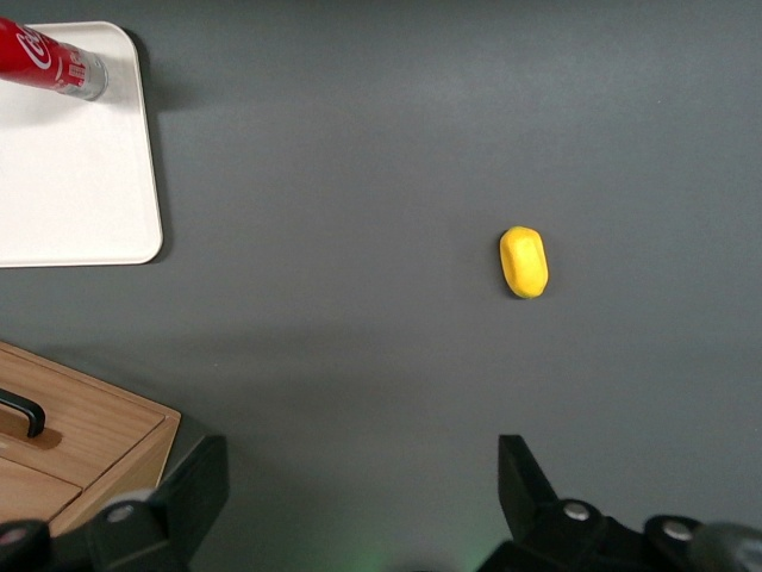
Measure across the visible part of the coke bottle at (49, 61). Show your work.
True size: about 4.9 cm
Opposite edges: (39, 88), (57, 41)
Apparent size = sqrt((57 - 39)^2 + (88 - 41)^2) = 50 px
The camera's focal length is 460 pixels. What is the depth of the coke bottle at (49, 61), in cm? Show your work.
Distance = focal length * true size / apparent size = 460 * 4.9 / 50 = 45.1 cm
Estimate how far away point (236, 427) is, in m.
0.60
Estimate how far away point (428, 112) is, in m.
0.52
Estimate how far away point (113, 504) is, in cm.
9.6
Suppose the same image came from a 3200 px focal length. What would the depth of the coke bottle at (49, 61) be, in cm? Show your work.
Distance = focal length * true size / apparent size = 3200 * 4.9 / 50 = 313.6 cm
